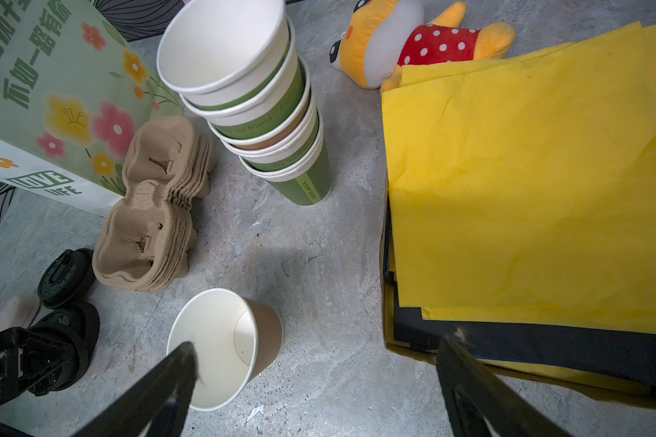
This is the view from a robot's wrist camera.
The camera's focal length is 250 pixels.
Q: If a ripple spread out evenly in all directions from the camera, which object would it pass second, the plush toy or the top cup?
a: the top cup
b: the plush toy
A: b
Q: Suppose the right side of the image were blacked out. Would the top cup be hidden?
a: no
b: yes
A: a
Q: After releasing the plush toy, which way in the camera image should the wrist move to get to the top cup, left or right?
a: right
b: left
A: b
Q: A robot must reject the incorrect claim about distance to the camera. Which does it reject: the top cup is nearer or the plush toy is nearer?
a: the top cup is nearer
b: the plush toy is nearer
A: b
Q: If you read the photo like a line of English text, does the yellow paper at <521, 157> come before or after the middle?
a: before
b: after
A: b
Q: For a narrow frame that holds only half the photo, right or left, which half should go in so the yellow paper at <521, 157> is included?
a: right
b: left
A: a
